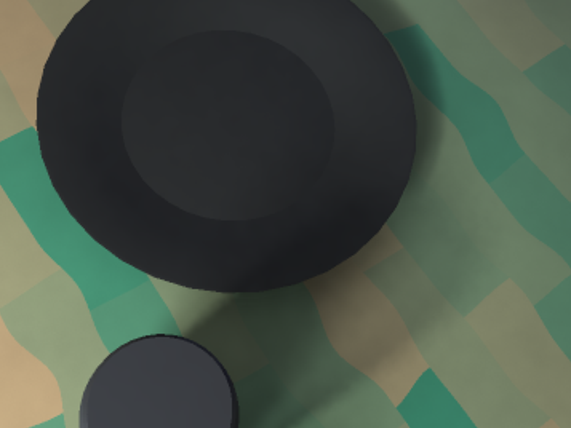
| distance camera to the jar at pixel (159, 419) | 0.42 metres |
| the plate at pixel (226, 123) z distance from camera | 0.62 metres |
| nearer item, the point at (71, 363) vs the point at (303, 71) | the point at (71, 363) |
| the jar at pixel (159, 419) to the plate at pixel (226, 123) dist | 0.26 metres |
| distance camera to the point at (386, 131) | 0.62 metres |
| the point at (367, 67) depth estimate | 0.64 metres |
